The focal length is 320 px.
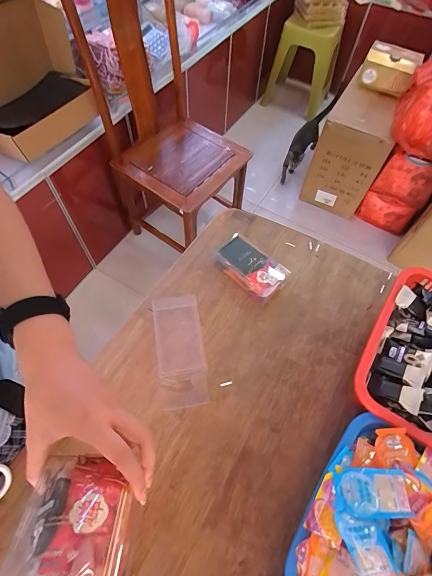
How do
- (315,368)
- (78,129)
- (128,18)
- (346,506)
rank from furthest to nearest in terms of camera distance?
(78,129), (128,18), (315,368), (346,506)

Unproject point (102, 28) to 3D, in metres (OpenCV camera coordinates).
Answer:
(-0.424, -0.974, 1.197)

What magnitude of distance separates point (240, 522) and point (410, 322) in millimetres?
418

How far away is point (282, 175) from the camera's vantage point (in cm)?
184.0

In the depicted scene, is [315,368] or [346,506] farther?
[315,368]

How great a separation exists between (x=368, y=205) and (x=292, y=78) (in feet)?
3.704

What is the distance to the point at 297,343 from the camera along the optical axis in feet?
2.034

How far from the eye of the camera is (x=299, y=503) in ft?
1.603

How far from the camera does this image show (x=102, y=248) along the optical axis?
1.693 metres

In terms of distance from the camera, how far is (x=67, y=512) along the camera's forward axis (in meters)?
0.235

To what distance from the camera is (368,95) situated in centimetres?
147.1

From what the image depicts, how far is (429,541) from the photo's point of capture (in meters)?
0.378

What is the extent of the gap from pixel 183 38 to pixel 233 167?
1.950ft

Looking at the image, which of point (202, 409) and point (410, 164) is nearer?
point (202, 409)

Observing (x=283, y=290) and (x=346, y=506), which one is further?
(x=283, y=290)

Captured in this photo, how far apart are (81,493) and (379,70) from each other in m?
1.874

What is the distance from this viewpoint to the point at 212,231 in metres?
0.752

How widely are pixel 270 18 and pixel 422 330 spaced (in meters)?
2.087

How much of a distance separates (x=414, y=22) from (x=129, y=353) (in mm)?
2217

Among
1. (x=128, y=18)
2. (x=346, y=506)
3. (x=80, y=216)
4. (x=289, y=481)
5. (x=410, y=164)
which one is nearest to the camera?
(x=346, y=506)

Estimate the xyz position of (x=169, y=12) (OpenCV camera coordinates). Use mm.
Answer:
(-156, -919, 1066)

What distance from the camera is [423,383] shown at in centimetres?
49.9

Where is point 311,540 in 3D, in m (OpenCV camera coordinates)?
(0.116, 0.305, 0.386)
